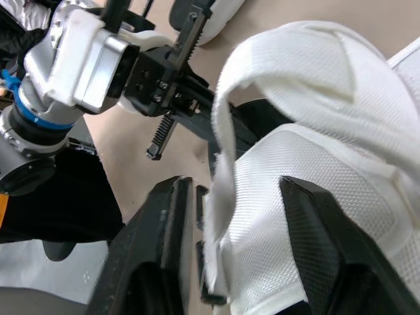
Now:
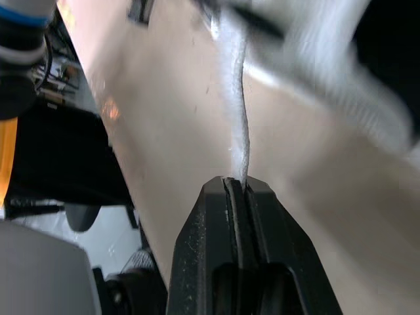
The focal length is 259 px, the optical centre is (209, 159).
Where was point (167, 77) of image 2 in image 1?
hidden
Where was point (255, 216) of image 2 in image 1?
on the gripper
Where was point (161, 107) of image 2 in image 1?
hidden
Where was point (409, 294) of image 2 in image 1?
out of view
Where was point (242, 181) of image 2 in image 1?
on the gripper
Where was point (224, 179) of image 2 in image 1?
on the gripper
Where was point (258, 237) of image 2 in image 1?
on the gripper
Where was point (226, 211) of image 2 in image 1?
on the gripper
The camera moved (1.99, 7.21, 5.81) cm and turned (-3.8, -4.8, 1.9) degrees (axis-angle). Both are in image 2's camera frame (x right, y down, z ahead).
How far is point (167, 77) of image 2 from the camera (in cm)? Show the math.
Same point in image 1: hidden, so can't triangulate
Estimated depth ≈ 21.1 cm
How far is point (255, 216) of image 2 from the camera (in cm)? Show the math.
Same point in image 1: it moves with the camera, so can't triangulate
Estimated depth ≈ 6.6 cm
